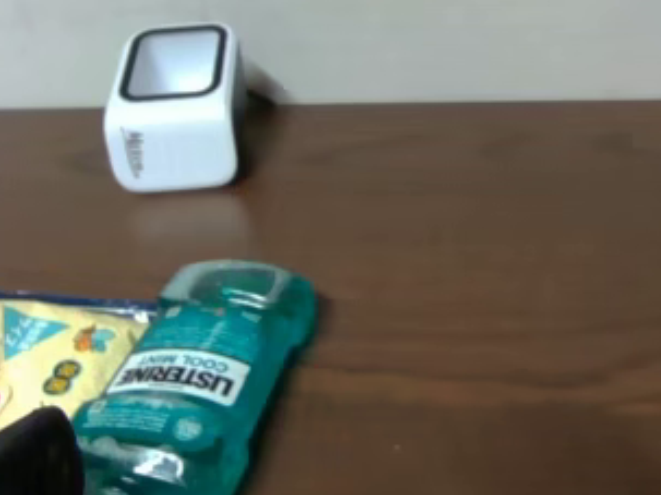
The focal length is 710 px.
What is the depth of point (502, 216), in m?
0.457
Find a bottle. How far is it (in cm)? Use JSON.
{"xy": [164, 432], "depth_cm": 26.2}
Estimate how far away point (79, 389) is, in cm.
30.2
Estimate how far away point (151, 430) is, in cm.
26.2
